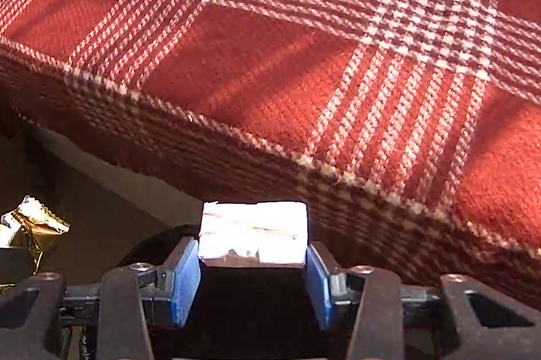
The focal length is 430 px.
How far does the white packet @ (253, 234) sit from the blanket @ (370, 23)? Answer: roughly 0.190 metres
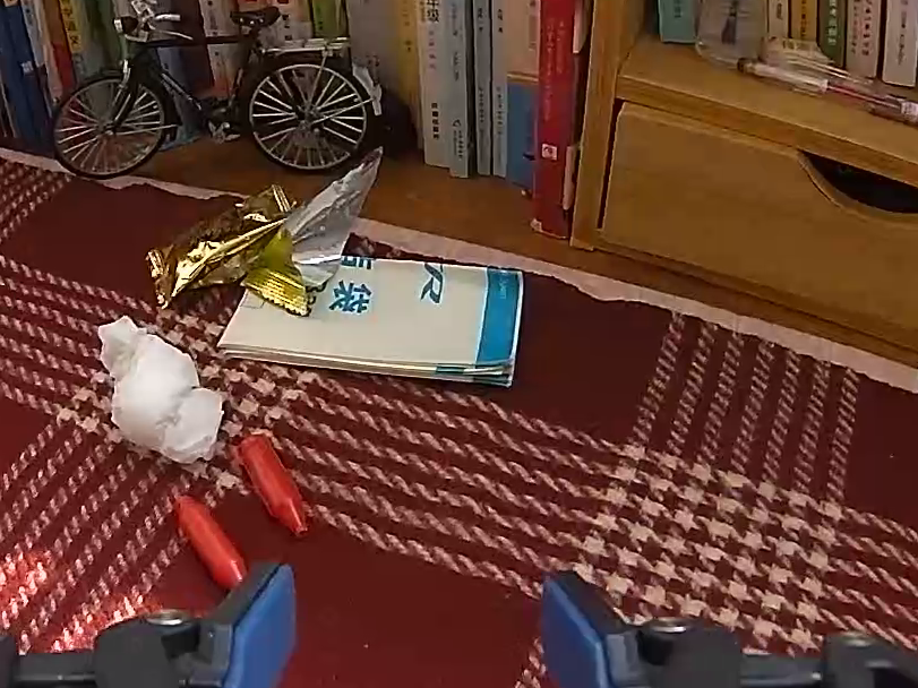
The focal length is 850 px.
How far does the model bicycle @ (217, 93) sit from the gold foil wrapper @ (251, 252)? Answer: roughly 0.139 metres
